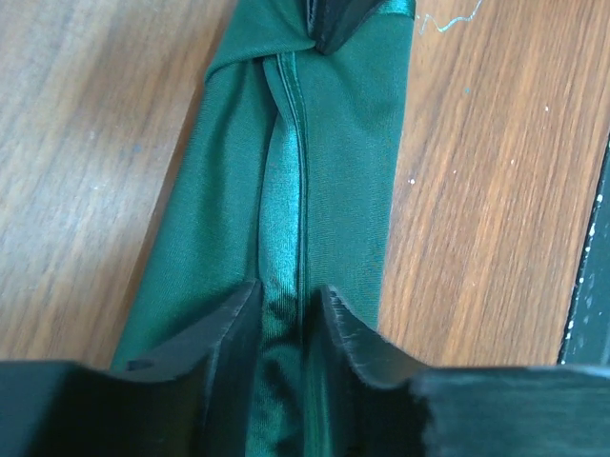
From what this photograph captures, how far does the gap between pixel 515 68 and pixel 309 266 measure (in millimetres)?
184

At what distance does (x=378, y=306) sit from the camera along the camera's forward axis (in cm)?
18.4

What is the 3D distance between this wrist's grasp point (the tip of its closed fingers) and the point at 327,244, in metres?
0.025

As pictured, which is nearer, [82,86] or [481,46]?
[82,86]

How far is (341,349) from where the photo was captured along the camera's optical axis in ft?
0.274

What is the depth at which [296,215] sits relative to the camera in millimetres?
150

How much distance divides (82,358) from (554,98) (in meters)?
0.296

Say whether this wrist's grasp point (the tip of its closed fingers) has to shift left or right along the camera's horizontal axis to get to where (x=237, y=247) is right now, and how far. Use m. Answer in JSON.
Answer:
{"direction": "left", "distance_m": 0.020}

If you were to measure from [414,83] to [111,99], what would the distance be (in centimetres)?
14.1

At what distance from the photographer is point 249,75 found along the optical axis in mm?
148

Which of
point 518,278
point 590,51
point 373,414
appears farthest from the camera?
point 590,51

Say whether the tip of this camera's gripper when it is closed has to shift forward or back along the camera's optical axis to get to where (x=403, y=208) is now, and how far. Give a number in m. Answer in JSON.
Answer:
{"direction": "forward", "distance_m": 0.042}

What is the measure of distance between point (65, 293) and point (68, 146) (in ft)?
0.169

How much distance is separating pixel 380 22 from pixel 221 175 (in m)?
0.100

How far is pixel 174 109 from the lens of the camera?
5.61 inches

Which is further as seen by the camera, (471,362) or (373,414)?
(471,362)

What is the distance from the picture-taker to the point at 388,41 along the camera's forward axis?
0.548 ft

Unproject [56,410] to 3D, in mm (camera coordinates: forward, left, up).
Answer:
(31, 22, -15)

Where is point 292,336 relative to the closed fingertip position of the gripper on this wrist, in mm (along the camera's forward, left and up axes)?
(1, 0, -18)

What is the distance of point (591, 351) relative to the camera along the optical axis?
25.8 centimetres

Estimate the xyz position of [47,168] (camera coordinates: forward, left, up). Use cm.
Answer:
(12.6, 9.0, 2.2)

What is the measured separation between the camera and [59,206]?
127mm

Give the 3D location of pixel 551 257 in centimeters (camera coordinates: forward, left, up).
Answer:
(24.2, -15.8, -1.7)

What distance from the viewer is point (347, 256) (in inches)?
6.34

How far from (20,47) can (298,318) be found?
136mm

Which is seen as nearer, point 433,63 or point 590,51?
point 433,63

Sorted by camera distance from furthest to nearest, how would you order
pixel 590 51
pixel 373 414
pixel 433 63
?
1. pixel 590 51
2. pixel 433 63
3. pixel 373 414
